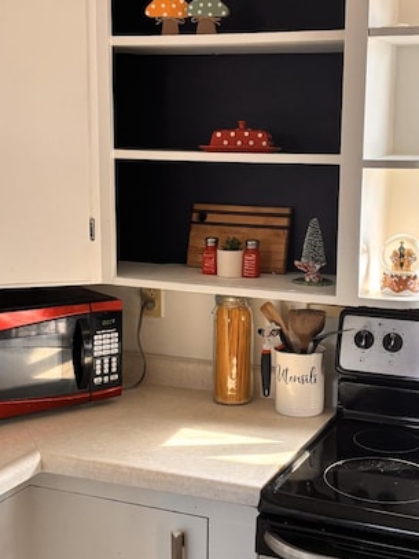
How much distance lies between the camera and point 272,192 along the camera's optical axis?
225 cm

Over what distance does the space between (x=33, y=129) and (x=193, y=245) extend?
53 centimetres

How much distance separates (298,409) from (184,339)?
414 mm

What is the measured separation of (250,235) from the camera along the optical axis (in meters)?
2.25

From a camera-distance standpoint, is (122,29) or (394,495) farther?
(122,29)

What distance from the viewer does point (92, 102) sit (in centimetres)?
207

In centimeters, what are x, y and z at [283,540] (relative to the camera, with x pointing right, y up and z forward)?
(14, -49, 165)

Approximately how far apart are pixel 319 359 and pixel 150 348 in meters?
0.53

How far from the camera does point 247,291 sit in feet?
6.68

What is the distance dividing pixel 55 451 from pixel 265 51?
106cm

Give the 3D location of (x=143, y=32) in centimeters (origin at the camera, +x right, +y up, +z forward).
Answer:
(-17, 64, 231)

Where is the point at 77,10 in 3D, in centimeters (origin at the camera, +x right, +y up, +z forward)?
(-30, 61, 202)

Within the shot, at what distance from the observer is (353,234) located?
1904mm

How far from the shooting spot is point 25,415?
6.89 feet

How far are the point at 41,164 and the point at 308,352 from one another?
2.50 ft

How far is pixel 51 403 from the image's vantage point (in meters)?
2.11

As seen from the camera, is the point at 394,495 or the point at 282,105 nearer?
the point at 394,495

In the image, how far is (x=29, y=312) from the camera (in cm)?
206

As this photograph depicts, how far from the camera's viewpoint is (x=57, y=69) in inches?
79.6

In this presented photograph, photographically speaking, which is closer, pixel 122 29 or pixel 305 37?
pixel 305 37

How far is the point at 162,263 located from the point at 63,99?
1.80 feet
